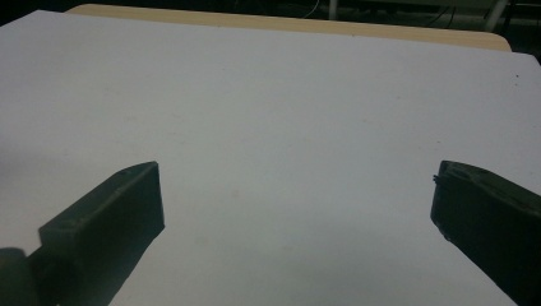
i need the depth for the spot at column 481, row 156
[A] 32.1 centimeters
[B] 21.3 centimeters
B
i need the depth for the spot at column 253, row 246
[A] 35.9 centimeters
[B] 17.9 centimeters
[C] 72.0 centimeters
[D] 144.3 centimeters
B
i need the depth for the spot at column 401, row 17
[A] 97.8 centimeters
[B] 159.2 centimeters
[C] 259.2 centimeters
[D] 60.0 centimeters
B
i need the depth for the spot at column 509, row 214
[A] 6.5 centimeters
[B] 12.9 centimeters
A
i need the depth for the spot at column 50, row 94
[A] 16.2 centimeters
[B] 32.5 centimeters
B
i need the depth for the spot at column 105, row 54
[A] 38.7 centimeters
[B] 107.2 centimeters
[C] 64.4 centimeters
A
